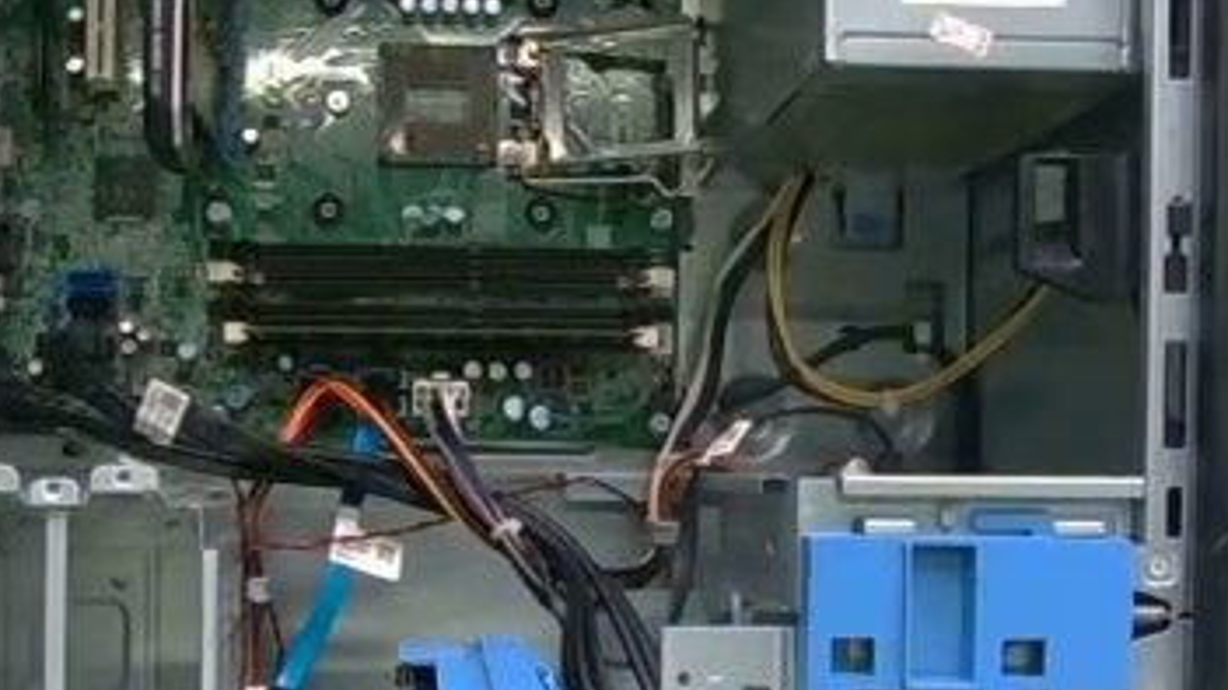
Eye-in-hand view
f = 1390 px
Which way should I slide the picture under the crop box to centre the blue bracket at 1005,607, right or left? Answer: Left.
Looking from the camera, where would a wedge on the blue bracket stop it from drifting sideways into the small square chip at 439,96, left or right? Answer: Left.
If this image loads line by line from the top down, which of the blue bracket or the small square chip at 439,96 appears on screen first? Answer: The small square chip.
With y measured upward from the image's bottom edge, is the y of the blue bracket less than the y of the small square chip at 439,96? Answer: Yes.
